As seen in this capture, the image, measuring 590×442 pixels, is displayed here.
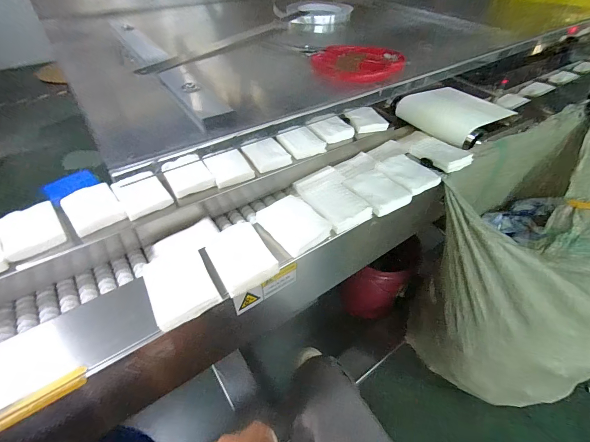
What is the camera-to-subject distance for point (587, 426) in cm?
104.3

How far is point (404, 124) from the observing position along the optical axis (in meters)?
0.820

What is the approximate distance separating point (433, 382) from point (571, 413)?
0.444 m

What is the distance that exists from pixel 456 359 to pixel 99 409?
3.063ft

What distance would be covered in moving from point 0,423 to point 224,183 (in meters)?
0.404

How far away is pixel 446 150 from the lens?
0.585 meters

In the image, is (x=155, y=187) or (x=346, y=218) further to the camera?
(x=155, y=187)

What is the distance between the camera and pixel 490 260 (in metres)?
0.638

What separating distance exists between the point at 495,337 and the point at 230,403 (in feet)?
2.703

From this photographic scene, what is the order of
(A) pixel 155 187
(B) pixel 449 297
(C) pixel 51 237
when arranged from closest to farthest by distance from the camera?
(C) pixel 51 237
(A) pixel 155 187
(B) pixel 449 297

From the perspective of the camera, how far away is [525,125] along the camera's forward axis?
0.724 meters

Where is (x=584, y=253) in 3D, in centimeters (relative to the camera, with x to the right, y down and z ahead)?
(75.2, 8.5, 77.8)

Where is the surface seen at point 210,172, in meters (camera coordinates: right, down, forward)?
(-0.157, -0.090, 0.555)

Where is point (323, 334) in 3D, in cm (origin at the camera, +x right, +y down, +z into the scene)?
(11.3, 44.9, 117.9)

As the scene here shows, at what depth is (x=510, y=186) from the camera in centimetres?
89.4

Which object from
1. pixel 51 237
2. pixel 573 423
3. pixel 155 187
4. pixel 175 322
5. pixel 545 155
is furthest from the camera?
pixel 573 423

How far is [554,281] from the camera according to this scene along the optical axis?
650 mm

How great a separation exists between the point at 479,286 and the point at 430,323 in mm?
365

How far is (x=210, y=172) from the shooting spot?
1.834 ft

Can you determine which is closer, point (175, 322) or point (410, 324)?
point (175, 322)

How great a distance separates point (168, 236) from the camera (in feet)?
1.737

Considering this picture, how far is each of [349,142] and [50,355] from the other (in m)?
0.635
